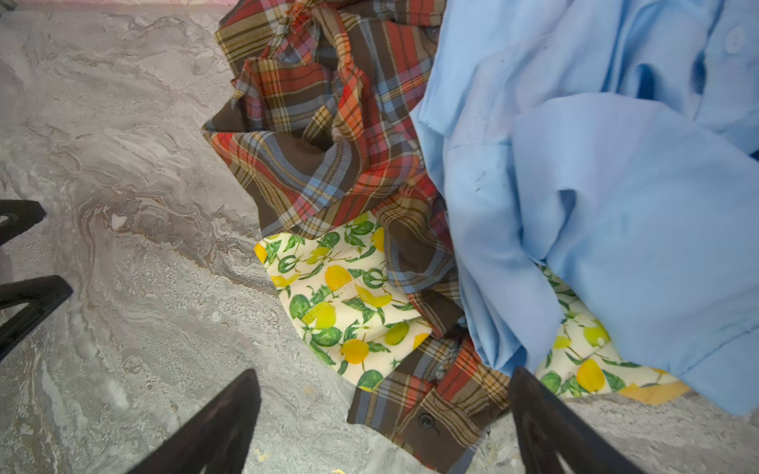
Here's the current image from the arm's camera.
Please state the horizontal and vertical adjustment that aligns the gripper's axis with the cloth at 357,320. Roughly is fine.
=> Left 17 mm, then down 68 mm.
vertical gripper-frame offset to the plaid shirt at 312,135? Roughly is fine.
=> Up 56 mm.
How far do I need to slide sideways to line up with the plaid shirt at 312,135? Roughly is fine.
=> Left 52 mm.
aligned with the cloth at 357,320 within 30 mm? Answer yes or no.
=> No.
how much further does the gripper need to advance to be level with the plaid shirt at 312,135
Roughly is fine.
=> About 160 mm.
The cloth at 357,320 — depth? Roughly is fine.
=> About 213 mm.
